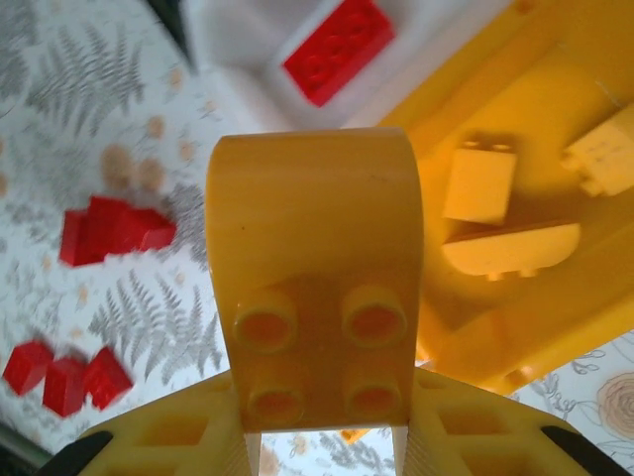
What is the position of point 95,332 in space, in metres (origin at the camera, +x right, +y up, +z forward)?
(-0.217, -0.092, 0.371)

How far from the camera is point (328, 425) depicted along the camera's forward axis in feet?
0.237

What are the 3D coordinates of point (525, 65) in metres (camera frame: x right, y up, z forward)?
(0.104, 0.087, 0.194)

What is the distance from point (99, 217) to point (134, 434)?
30.5cm

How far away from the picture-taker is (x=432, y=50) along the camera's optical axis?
22.7 cm

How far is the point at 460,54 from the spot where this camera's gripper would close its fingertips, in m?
0.135

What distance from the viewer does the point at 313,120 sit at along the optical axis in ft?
0.852

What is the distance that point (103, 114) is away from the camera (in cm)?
33.9

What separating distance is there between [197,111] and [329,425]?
281 mm

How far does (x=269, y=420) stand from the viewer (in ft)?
0.230

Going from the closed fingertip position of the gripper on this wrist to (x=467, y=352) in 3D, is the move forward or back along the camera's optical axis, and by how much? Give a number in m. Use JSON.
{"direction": "forward", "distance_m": 0.102}

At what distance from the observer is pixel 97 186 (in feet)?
1.151

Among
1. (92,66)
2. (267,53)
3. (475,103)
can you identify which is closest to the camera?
(475,103)

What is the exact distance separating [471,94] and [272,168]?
5.96 inches

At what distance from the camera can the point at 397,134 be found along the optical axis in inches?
2.61

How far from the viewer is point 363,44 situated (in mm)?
221

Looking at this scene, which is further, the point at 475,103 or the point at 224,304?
the point at 475,103

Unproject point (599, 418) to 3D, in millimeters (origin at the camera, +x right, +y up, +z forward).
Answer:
(156, -101, 214)

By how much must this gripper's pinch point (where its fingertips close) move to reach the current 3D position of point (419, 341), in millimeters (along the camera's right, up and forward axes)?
(51, -19, 110)

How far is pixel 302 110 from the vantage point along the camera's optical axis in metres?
0.262

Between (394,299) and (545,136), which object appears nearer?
(394,299)

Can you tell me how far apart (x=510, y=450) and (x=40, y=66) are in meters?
0.470

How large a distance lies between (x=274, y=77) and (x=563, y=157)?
7.33 inches

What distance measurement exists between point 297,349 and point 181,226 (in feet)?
0.903

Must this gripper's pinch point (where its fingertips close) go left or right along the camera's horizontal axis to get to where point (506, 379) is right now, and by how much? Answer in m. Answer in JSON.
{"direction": "right", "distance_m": 0.076}

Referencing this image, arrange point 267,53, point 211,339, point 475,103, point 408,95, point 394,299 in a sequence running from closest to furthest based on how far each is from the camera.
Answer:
point 394,299, point 408,95, point 475,103, point 267,53, point 211,339

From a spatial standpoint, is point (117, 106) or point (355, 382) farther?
point (117, 106)
